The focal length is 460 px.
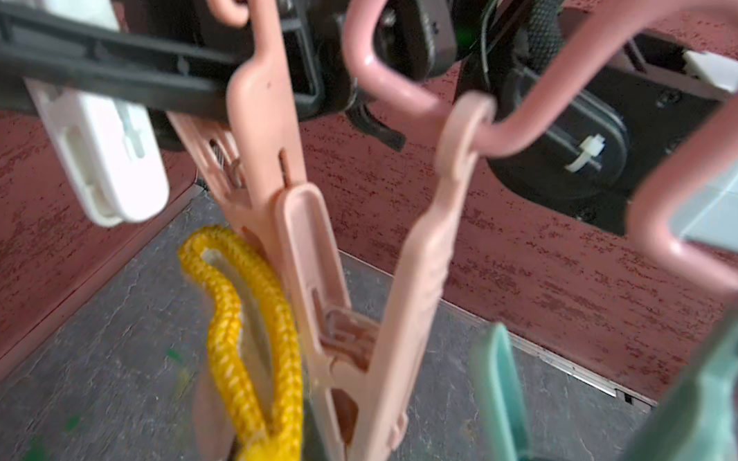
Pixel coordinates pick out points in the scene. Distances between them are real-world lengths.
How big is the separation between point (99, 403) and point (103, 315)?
0.10m

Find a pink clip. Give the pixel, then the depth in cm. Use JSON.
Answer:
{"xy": [306, 248], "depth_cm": 10.3}

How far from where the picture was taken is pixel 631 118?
0.552ft

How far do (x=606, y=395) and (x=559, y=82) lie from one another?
68.3 cm

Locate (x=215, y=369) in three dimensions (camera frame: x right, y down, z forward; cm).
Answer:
(-2.8, 2.3, 8.5)

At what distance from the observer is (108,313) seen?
1.726 feet

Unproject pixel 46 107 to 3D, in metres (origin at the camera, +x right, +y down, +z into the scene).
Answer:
(-0.065, -0.023, 0.082)

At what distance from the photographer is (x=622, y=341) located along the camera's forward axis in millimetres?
716

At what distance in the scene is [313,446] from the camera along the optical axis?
8.5cm

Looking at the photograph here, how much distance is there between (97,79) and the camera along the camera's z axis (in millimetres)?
74

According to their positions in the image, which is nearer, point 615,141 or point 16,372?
point 615,141

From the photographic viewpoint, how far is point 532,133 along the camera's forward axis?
7.5 centimetres

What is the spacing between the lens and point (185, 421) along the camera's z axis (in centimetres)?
47.8

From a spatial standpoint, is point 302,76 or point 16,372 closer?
point 302,76

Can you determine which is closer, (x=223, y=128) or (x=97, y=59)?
(x=97, y=59)

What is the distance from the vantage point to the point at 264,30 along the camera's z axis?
0.271ft

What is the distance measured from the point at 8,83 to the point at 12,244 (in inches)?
17.28

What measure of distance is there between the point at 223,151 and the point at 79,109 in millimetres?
33

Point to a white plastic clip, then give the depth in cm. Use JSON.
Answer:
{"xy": [111, 155], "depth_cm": 8.4}
